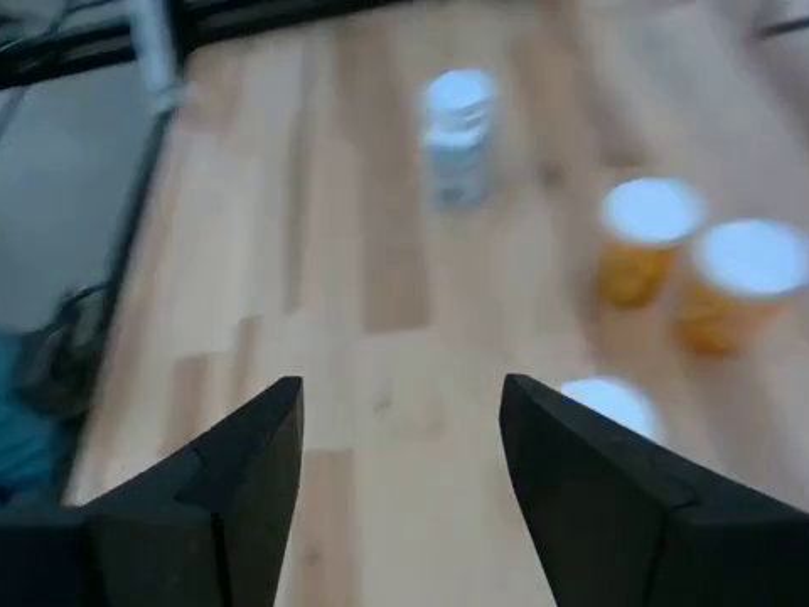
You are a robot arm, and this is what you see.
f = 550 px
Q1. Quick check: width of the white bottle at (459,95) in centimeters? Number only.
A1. 4.5

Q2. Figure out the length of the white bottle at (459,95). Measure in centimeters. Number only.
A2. 9.1

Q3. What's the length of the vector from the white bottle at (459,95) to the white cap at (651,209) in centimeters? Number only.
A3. 13.5

